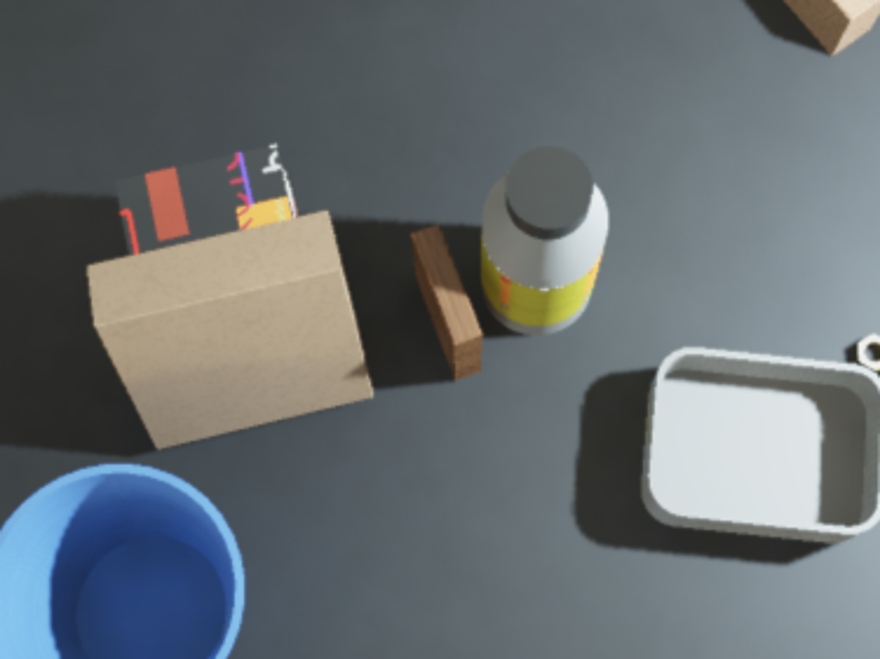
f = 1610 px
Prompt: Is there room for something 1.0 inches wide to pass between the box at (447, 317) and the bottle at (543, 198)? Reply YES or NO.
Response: NO

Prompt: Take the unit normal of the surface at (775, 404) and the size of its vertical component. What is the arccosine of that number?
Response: around 0°

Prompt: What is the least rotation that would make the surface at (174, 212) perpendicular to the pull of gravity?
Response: around 0°

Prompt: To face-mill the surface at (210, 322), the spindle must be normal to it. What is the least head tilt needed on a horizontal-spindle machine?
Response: around 19°

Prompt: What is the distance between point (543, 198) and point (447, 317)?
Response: around 2.8 inches

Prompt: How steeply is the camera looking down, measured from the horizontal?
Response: around 76°

